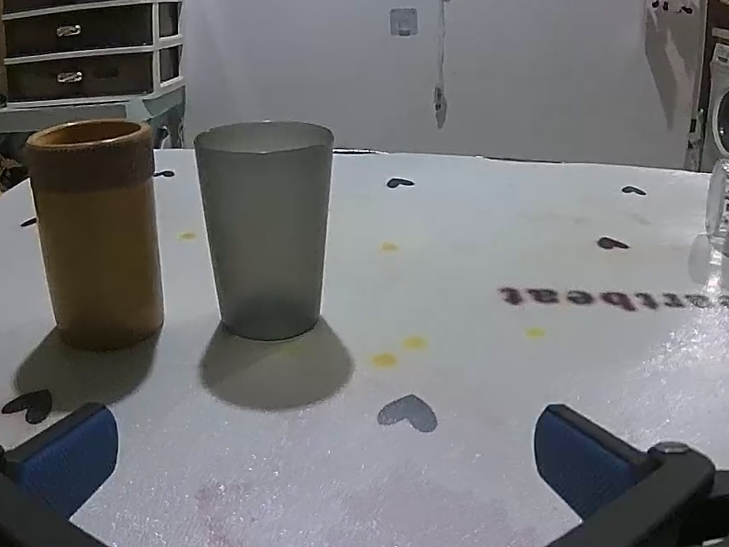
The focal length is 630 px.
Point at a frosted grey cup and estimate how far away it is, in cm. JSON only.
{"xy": [264, 173], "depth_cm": 31.4}
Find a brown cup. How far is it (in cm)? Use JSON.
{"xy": [89, 169], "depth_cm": 30.4}
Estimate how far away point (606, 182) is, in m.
0.63
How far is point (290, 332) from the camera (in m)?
0.36
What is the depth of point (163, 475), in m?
0.25
